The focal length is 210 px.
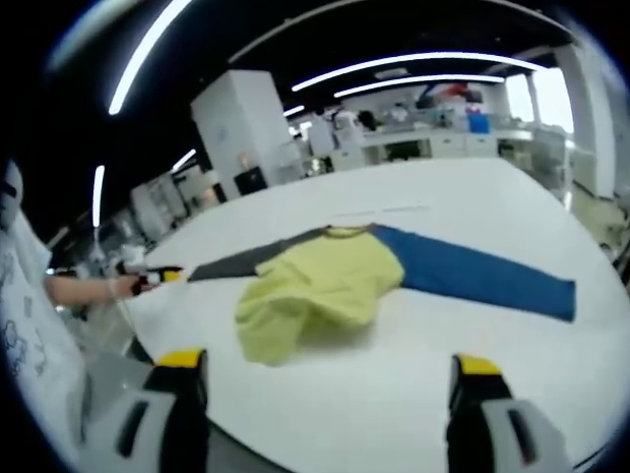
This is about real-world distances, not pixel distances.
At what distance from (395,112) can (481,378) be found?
20.816 feet

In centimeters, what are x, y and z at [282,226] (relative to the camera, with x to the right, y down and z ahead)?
(-10.4, -3.3, 69.1)

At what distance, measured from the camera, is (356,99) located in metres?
5.56

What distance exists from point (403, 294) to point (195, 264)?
68.1 cm

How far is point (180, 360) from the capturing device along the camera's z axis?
0.08m

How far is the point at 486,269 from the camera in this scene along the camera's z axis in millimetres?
257

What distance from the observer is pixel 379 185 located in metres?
0.76

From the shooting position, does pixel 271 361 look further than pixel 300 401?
Yes

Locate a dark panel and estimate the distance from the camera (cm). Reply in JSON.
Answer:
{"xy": [235, 263], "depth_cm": 56.4}

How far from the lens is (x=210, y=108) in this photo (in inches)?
97.48

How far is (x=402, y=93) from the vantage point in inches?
197.09

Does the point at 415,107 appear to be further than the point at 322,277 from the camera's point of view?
Yes

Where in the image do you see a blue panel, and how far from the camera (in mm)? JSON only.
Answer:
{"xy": [490, 276], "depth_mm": 242}

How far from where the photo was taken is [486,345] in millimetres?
162

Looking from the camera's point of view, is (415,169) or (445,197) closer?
(445,197)

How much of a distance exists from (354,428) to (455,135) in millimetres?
2510

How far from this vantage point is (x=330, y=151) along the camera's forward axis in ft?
8.09

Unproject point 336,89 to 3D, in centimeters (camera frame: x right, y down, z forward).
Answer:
(59.5, -452.2, 535.6)

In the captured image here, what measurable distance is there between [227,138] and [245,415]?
10.515ft
